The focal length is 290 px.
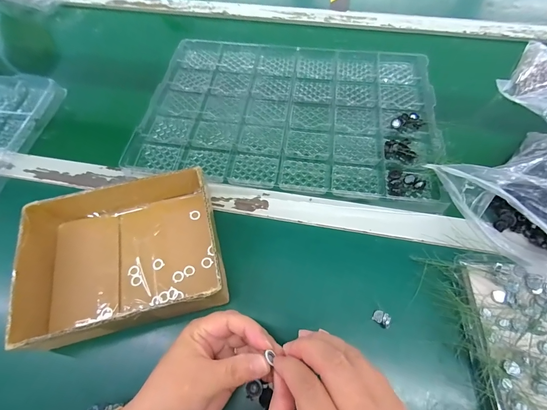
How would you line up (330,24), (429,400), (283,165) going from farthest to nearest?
(330,24)
(283,165)
(429,400)

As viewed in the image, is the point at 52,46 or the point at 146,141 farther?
the point at 52,46

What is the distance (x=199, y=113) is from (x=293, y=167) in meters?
0.189

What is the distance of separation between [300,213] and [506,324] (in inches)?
9.56

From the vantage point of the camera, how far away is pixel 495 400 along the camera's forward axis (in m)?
0.258

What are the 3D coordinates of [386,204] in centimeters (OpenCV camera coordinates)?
(15.2, 0.0, 38.2)

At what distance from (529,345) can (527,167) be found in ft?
0.651

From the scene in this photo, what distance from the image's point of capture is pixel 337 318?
1.049ft

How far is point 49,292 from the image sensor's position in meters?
0.326

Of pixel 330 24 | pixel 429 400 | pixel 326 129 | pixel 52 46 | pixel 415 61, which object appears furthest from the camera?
pixel 52 46

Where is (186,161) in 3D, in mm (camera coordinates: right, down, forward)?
(-126, -63, 414)

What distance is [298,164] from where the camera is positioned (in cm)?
41.1

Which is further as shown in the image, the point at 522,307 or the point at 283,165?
the point at 283,165

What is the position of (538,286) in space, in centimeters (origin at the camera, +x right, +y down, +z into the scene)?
(27.6, 8.5, 29.7)

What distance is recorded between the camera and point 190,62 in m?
0.541

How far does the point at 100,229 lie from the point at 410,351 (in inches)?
15.33

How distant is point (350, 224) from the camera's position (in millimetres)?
365

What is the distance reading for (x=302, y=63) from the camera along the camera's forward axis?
524mm

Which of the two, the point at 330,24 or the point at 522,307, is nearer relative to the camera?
the point at 522,307

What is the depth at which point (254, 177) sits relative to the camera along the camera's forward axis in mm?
402

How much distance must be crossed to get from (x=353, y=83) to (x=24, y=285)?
0.541 metres

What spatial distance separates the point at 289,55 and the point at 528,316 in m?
0.507

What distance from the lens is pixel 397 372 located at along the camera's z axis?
0.290 metres
